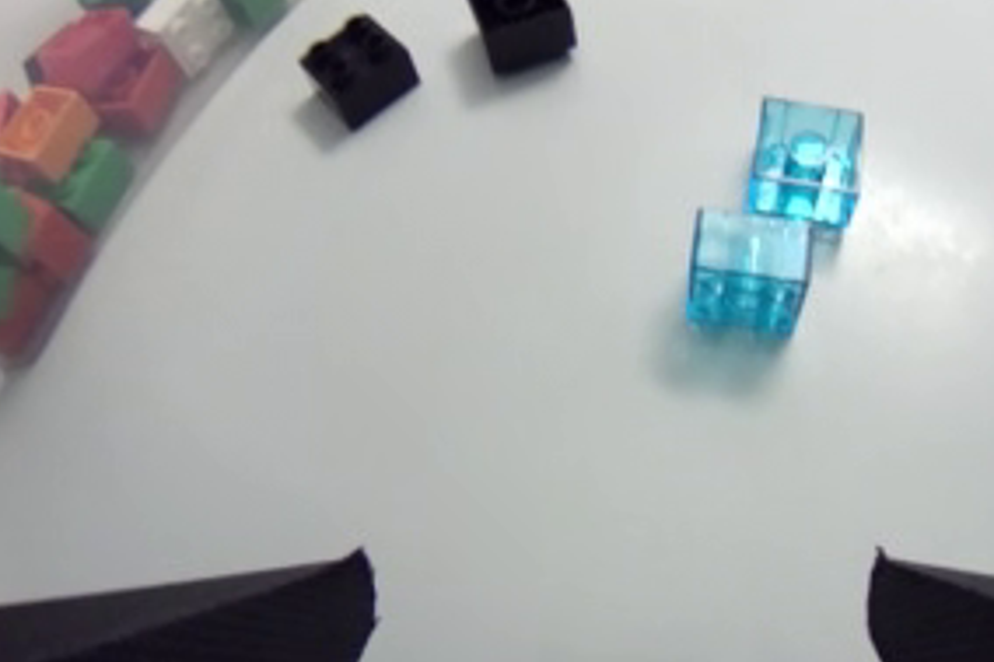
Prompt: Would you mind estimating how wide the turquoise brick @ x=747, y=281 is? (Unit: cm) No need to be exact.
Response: 3 centimeters

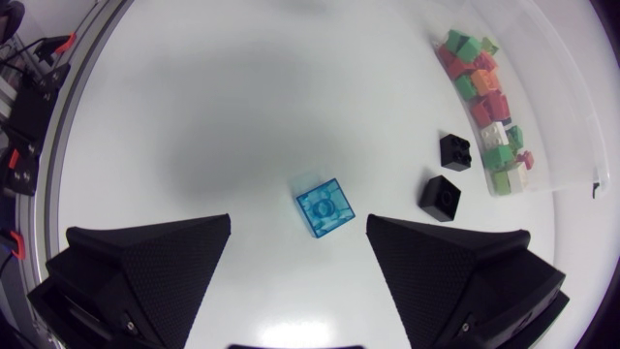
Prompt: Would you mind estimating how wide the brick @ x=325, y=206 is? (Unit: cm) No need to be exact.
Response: 3 centimeters

